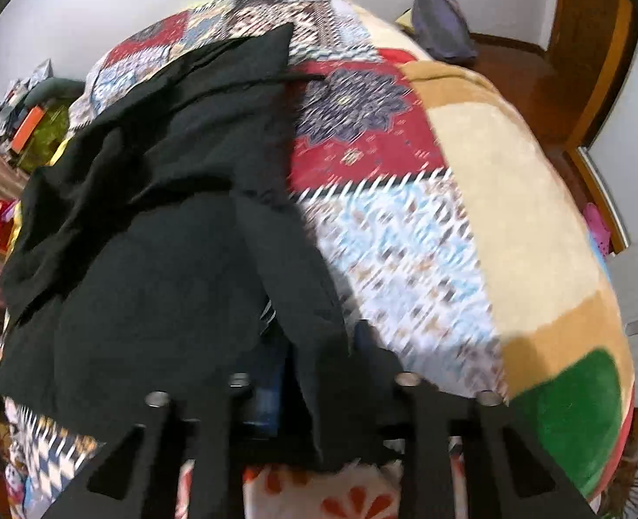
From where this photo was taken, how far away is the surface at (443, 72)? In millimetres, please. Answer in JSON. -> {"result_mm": 201}
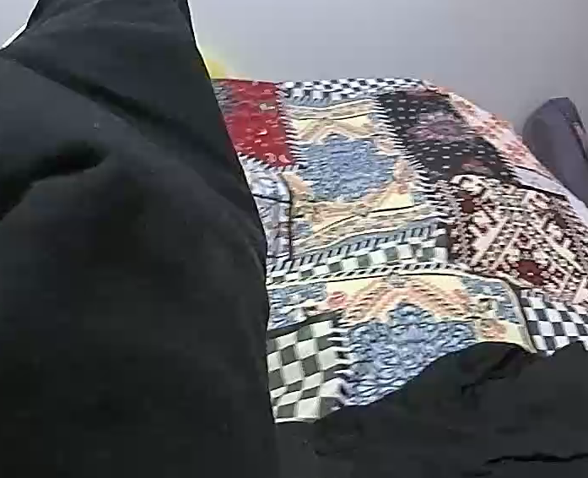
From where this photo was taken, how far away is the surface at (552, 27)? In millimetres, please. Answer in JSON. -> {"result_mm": 1439}
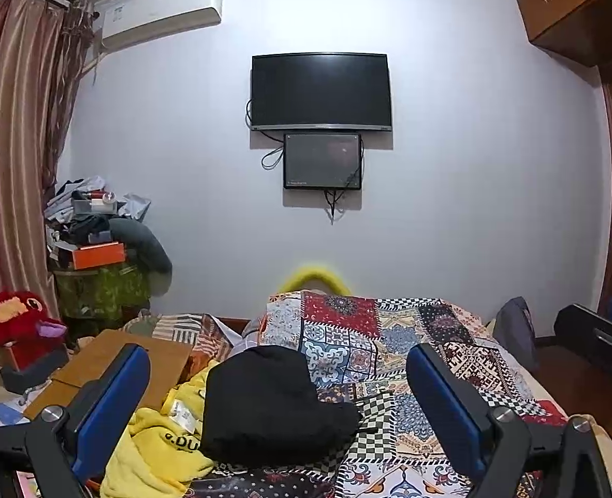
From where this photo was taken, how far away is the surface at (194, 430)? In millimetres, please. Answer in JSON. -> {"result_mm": 480}
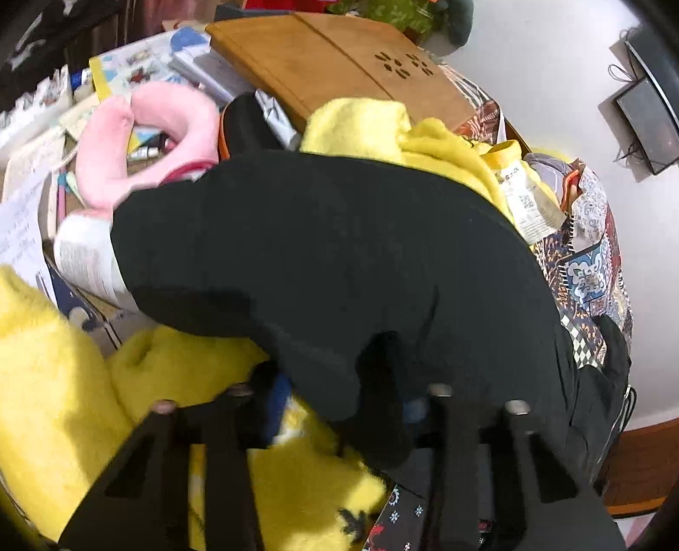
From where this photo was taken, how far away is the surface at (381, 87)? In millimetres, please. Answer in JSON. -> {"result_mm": 303}
